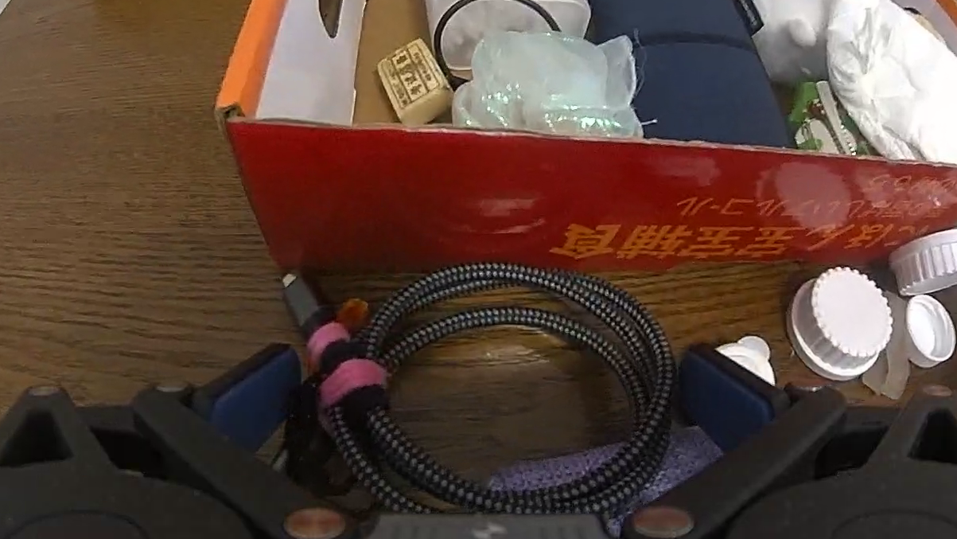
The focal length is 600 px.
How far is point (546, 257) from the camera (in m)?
0.184
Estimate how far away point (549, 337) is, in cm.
18.3
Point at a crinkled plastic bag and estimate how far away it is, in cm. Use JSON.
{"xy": [559, 83], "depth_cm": 16.8}
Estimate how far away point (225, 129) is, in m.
0.129
